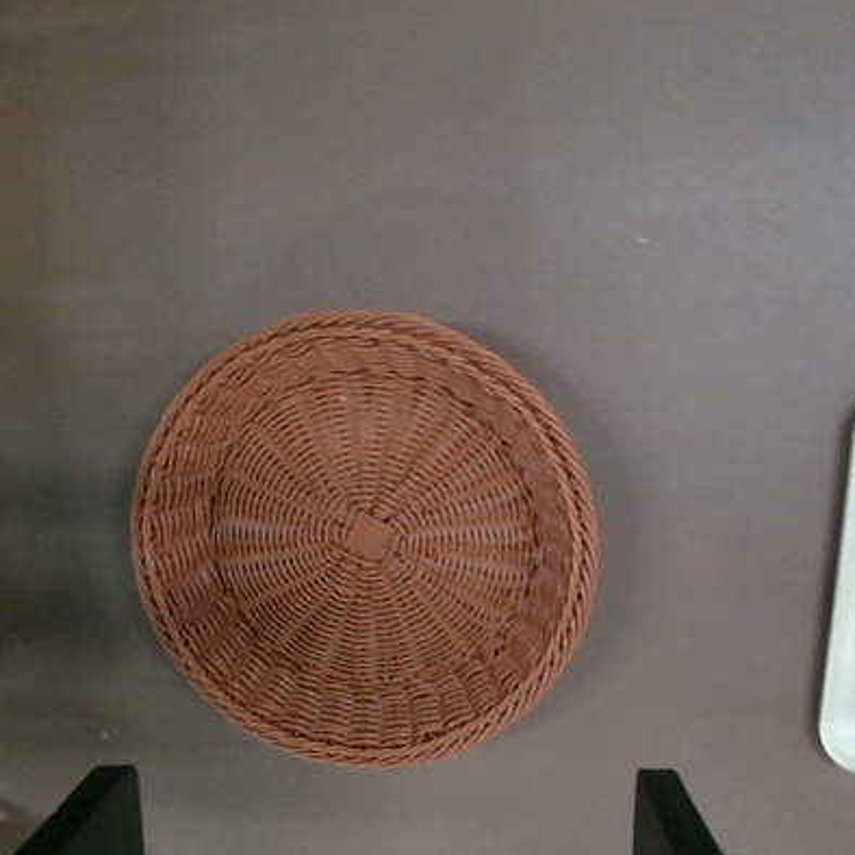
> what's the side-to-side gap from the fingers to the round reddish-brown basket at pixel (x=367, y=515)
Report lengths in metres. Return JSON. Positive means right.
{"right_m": -0.045}
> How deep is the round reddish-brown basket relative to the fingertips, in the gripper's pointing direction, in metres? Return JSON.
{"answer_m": 0.399}
